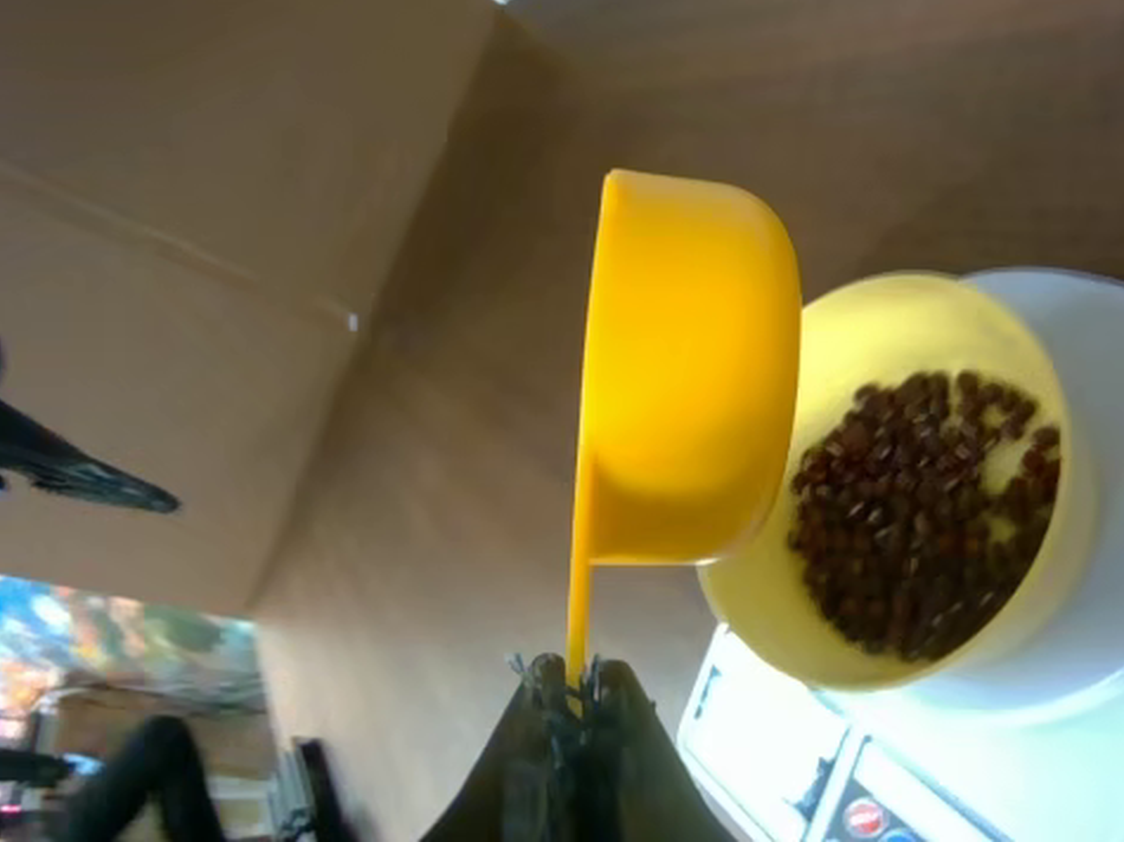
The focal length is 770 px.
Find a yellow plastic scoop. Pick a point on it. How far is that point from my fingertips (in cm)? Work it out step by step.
Where the fingertips would meet: at (590, 697), depth ≈ 9.5 cm
Yellow plastic scoop: at (689, 348), depth ≈ 11.0 cm
Ahead = object depth − fingertip depth = 11.0 − 9.5 = 1.5 cm
Right of the fingertips ≈ 1.4 cm
Down from the fingertips ≈ -4.4 cm
Total distance = √(ahead² + right² + down²) = √(1.5² + 1.4² + (-4.4)²) = 4.9 cm
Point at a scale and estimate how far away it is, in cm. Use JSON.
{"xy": [1028, 748], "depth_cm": 21.2}
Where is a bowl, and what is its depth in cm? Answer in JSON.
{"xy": [900, 325], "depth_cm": 23.7}
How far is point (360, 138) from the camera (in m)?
0.901
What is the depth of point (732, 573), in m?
0.252
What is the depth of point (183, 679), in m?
2.589
